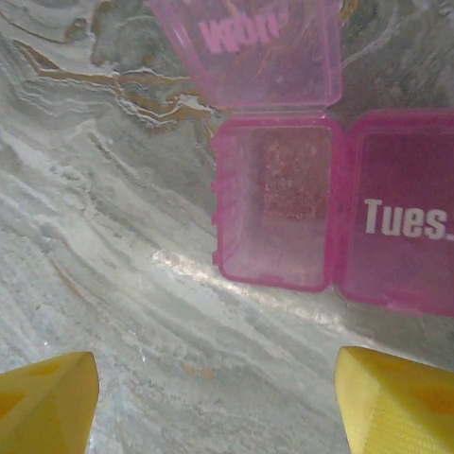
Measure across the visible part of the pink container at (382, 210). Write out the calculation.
True span ≈ 3.9 cm
Edges: (362, 118), (362, 301)
Span in pixels = 301 - 118 = 183 px
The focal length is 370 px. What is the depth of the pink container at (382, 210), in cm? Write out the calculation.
Distance from the camera = focal length × true span / span in pixels = 370 × 3.9 / 183 = 7.9 cm
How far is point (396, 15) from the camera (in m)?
0.082
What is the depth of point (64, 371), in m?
0.078
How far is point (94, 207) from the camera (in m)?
0.131
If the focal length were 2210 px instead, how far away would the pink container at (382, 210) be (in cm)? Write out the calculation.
Distance from the camera = focal length × true span / span in pixels = 2210 × 3.9 / 183 = 47.1 cm
